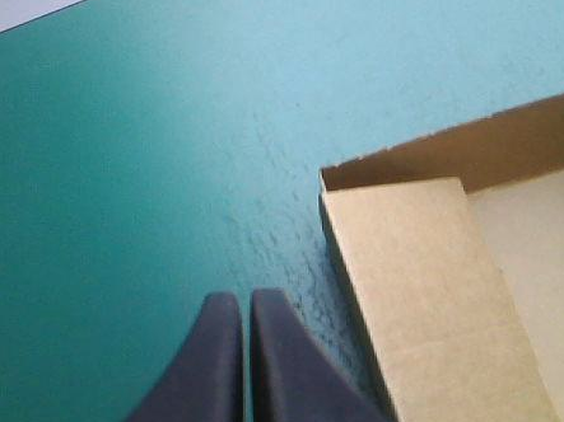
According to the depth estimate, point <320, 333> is 0.428 m from the camera.
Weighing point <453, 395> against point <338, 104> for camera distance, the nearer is point <453, 395>.
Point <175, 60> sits 0.492 m from the camera.
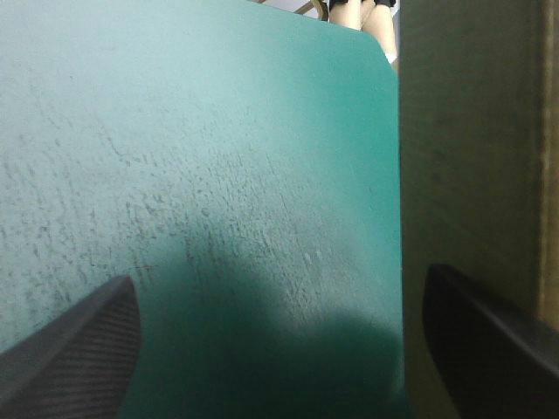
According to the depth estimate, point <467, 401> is 0.098 m from the camera.
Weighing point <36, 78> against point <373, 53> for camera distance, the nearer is point <36, 78>.
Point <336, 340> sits 0.414 m from the camera.
